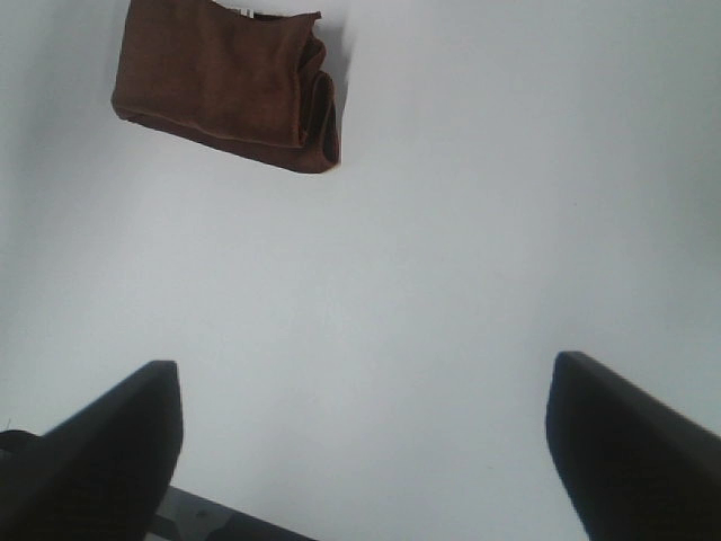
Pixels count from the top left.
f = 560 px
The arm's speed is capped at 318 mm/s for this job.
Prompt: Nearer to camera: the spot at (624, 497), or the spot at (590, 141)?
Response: The nearer one is the spot at (624, 497).

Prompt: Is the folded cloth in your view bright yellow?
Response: No, the folded cloth is dark brown.

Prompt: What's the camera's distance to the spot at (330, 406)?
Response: 0.418m, roughly.

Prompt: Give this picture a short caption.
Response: A folded brown cloth on a pale surface, seen from above a robot gripper.

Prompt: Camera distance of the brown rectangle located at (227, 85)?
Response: 0.403m, roughly.

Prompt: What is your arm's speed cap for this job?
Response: 318 mm/s

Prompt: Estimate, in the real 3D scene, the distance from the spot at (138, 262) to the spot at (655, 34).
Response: That's roughly 0.413m.

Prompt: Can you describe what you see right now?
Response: A folded brown cloth lies near the top left of a plain, pale surface, with two dark gripper fingers reaching in from the bottom of the view.

